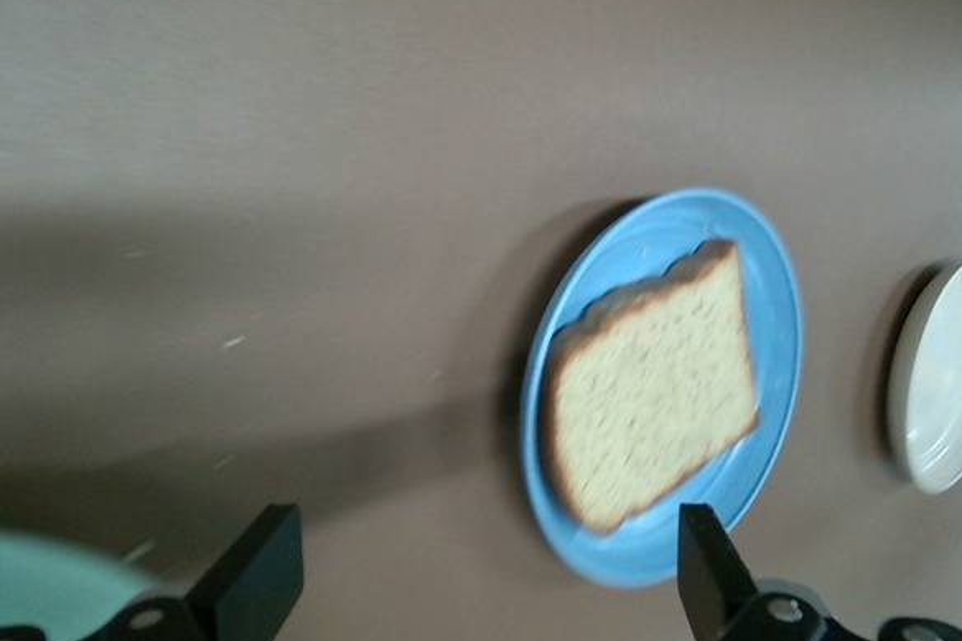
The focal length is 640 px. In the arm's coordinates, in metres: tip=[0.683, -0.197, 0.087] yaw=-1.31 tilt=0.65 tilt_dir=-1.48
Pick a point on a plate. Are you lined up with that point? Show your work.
Plate: at (778, 277)
Where the gripper would land, going straight down: (347, 400)
Error right in the image ≈ 0.249 m
Error up in the image ≈ 0.018 m
Image right, in the arm's axes = (cos(yaw), sin(yaw)) = (cos(-1.31), sin(-1.31)) = (0.258, -0.966)
Image up, in the arm's axes = (-sin(yaw), cos(yaw)) = (0.966, 0.258)
Move = error right · image right + error up · image up = 0.249 · (0.258, -0.966) + 0.018 · (0.966, 0.258) = (0.082, -0.236) m
New position = tip + move = (0.683, -0.197) + (0.082, -0.236) = (0.765, -0.433) m
Length of the move = √(0.082² + (-0.236)²) = 0.250 m
Lined up (within 0.02 m)? 0.250 ≥ 0.02, so no
